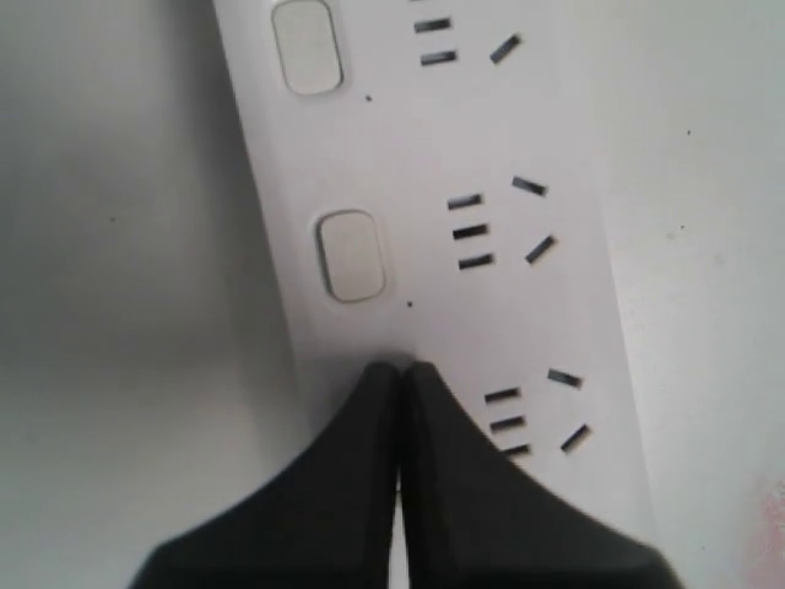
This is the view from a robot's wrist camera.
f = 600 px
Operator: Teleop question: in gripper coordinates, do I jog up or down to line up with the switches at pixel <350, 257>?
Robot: up
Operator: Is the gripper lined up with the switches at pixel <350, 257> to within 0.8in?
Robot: nope
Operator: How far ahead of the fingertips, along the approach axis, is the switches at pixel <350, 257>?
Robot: 0.8cm
